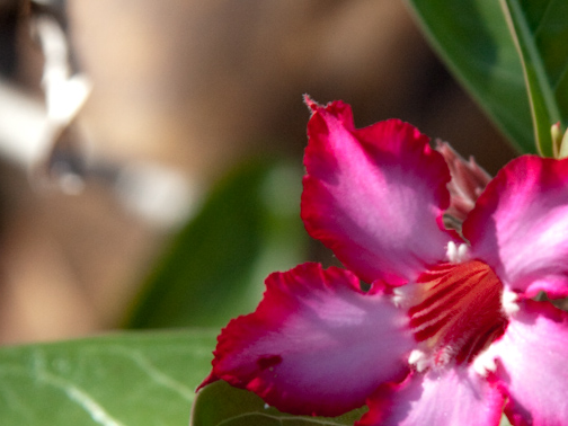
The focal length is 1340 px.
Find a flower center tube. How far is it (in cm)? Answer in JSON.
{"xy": [455, 312], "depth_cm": 17.2}
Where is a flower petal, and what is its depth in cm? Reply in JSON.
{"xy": [314, 344], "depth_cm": 16.3}
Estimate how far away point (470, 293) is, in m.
0.17
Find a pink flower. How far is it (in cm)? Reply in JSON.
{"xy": [443, 311], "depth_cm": 17.3}
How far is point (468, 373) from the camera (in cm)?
16.6
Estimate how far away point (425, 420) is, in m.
0.16
